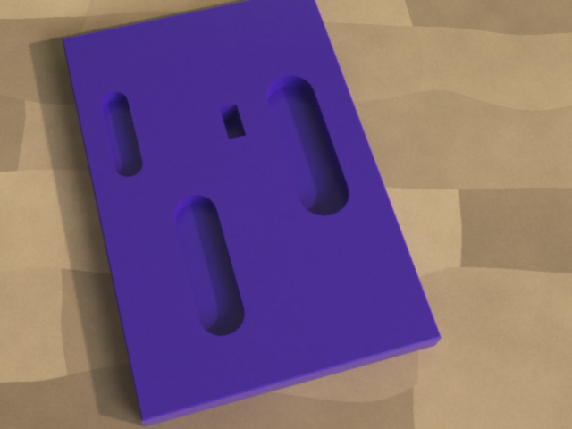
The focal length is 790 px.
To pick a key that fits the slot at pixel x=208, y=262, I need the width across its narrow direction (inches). Approx. 0.5 in.
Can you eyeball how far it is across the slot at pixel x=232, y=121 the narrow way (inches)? Approx. 0.2 in.
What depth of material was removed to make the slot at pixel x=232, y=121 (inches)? Approx. 0.3 in.
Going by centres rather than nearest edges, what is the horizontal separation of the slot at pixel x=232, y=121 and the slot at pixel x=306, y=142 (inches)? Approx. 1.0 in.
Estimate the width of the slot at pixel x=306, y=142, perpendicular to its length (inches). Approx. 0.7 in.
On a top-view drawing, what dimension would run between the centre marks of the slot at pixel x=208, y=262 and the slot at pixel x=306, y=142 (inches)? Approx. 2.1 in.
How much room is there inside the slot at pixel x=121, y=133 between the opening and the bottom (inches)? Approx. 0.2 in.
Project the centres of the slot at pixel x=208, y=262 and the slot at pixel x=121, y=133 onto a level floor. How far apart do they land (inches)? Approx. 2.2 in.
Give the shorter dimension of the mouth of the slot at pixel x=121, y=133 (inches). Approx. 0.4 in.
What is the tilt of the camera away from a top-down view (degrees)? Approx. 24 degrees.
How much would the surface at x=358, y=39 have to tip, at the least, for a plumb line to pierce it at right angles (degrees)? Approx. 0 degrees.
